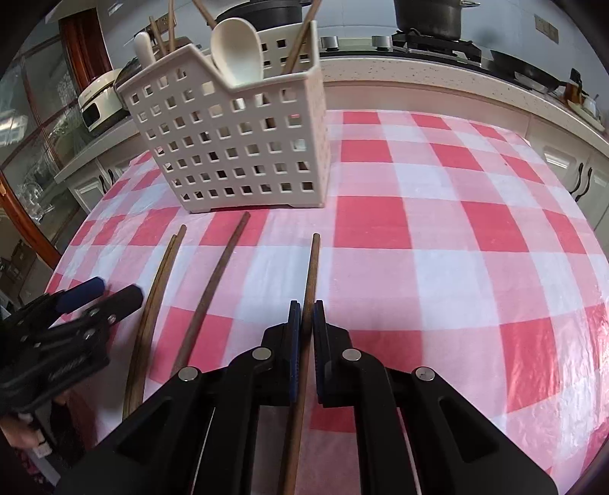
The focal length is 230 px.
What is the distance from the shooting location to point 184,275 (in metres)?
0.170

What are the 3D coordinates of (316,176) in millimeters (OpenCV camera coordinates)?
(7, -55, 165)

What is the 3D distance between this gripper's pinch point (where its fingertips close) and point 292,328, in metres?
0.038

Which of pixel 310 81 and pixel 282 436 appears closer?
pixel 282 436

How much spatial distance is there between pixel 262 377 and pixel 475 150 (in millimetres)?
333

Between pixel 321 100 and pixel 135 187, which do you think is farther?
pixel 135 187

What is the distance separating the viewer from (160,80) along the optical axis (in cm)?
10.6

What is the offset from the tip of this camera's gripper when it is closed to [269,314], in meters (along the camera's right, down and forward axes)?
(-0.023, 0.002, 0.010)

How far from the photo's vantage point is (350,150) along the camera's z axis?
24.9 cm

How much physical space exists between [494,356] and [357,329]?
89mm

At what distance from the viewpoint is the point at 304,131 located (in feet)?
0.450

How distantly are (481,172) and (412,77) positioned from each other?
0.197 m

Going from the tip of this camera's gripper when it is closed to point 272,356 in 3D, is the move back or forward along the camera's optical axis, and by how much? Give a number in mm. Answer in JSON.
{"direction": "back", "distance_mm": 55}

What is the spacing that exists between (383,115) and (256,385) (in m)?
0.386

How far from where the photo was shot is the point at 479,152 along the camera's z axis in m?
0.225

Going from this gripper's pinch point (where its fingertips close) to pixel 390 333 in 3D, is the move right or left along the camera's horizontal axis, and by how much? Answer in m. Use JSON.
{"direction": "right", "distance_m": 0.046}

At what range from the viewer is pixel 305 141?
0.143 m

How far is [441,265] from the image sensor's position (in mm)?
140

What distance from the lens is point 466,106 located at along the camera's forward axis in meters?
0.279

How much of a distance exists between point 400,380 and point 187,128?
19.5 centimetres

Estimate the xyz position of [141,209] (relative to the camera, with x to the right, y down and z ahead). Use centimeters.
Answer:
(-21.9, -5.6, 25.4)

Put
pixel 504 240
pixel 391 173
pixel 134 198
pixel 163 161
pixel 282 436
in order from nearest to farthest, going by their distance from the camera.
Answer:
1. pixel 282 436
2. pixel 504 240
3. pixel 163 161
4. pixel 391 173
5. pixel 134 198

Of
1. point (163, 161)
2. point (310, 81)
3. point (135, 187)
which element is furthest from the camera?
point (135, 187)

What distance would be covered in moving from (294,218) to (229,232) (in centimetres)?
5.6

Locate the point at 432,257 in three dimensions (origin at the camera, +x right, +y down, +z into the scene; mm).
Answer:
(87, 4, 146)

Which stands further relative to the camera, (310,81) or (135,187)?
(135,187)

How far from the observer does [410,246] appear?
0.154 metres
